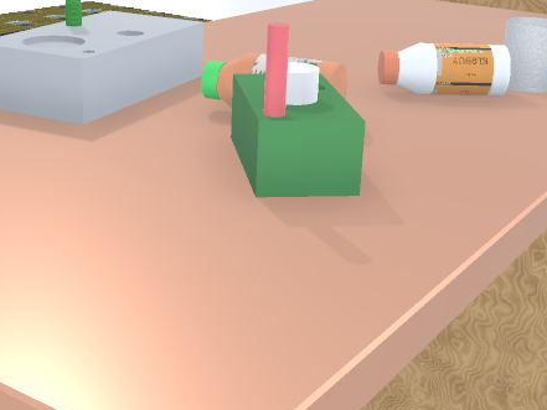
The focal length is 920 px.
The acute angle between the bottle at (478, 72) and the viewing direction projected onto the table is 85°.
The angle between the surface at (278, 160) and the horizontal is 90°.
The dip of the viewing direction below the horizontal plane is 21°.
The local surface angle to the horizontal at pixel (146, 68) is 90°.
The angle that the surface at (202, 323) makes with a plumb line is 90°.
